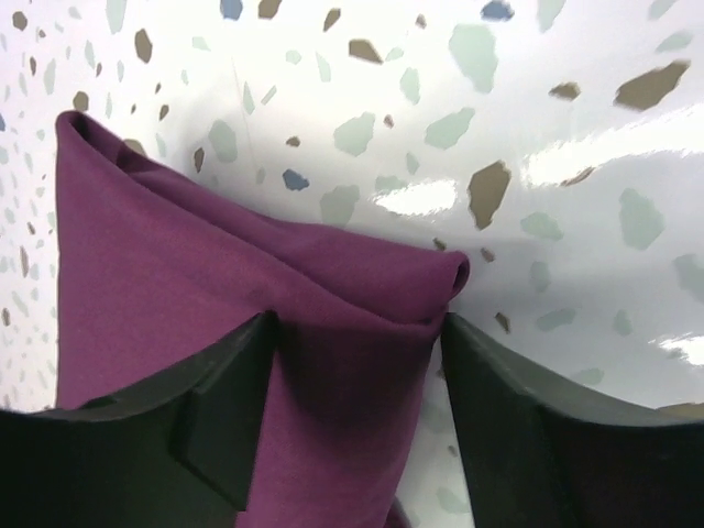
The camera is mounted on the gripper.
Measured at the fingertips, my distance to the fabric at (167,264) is 7.3 centimetres.
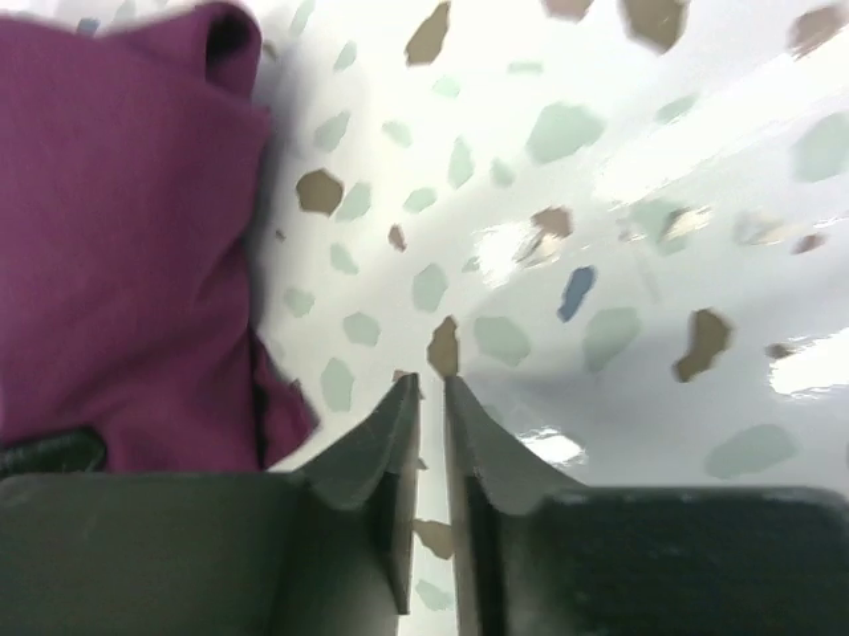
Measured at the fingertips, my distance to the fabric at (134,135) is 10.6 centimetres.
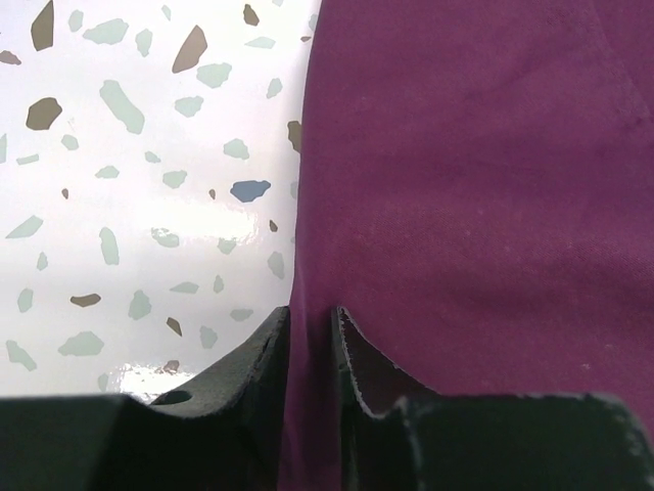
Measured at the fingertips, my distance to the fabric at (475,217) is 9.4 centimetres.
